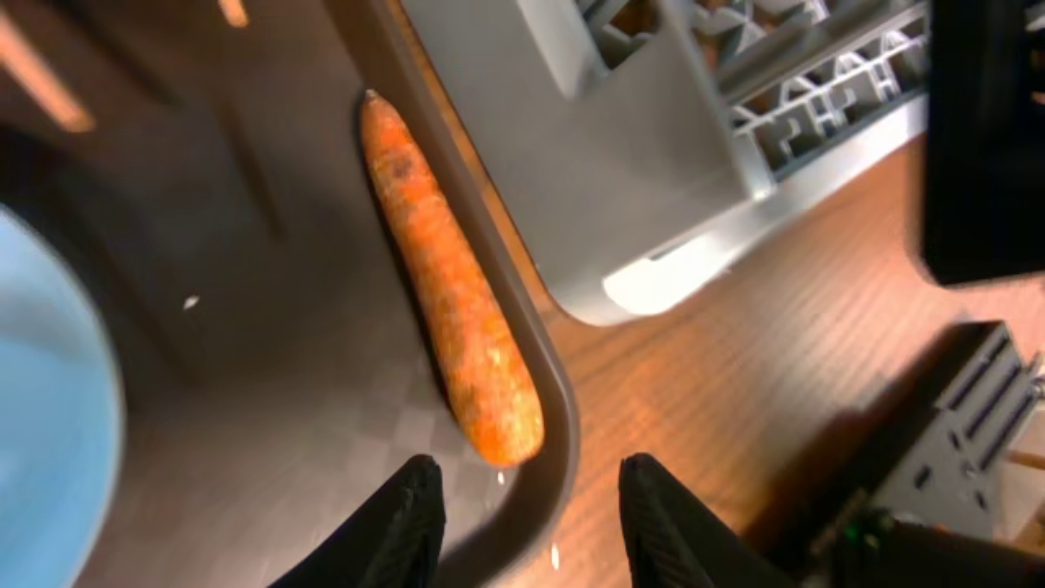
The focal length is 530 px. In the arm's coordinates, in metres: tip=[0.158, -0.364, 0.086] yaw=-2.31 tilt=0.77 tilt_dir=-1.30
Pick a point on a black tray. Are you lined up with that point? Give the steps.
Black tray: at (201, 204)
Spot straight below the gripper: (397, 438)
Offset right in the image ≈ -0.063 m
Offset up in the image ≈ 0.069 m
Image right, in the arm's axes = (cos(yaw), sin(yaw)) = (cos(-2.31), sin(-2.31)) = (-0.674, -0.739)
Image up, in the arm's axes = (-sin(yaw), cos(yaw)) = (0.739, -0.674)
Move = offset right × image right + offset up × image up = -0.063 × (-0.674, -0.739) + 0.069 × (0.739, -0.674) = (0.093, 0.000) m
New position = tip + move = (0.158, -0.364) + (0.093, 0.000) = (0.251, -0.364) m
Distance to move = √(0.093² + 0.000²) = 0.093 m
Lined up (within 0.02 m)? 0.093 ≥ 0.02, so no
